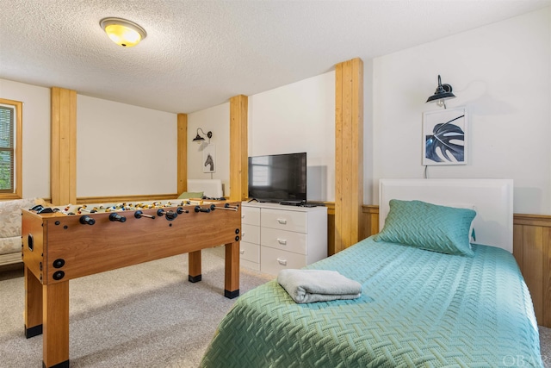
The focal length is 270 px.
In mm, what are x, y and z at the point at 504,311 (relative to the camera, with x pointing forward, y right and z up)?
(1082, 933, -520)

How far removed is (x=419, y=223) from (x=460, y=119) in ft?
3.65

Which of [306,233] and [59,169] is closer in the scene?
[306,233]

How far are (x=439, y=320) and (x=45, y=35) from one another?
3.62 meters

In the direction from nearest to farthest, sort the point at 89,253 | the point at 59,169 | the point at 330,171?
the point at 89,253 → the point at 330,171 → the point at 59,169

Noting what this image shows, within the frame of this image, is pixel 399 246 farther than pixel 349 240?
No

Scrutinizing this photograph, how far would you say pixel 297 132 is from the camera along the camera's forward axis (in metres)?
3.68

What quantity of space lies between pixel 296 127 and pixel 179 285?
8.06ft

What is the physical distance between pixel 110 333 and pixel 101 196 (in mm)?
3103

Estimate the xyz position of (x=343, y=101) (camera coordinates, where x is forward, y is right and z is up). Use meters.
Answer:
(3.01, 0.78, 0.94)

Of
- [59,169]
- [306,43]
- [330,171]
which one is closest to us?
[306,43]

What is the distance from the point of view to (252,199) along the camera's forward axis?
3.93 metres

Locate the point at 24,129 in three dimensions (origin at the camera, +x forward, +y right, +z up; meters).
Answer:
(3.74, -3.54, 0.76)

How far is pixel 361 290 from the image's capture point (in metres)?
1.21

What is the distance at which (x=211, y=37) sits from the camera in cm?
250

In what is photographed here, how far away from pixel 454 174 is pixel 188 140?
15.3ft

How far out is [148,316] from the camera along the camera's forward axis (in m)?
2.25

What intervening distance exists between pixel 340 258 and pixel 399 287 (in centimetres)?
51

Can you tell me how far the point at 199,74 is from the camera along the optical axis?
11.2ft

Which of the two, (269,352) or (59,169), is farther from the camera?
(59,169)

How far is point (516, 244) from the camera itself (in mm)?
2203

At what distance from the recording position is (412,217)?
2205 millimetres

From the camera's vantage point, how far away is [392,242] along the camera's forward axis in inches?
86.7
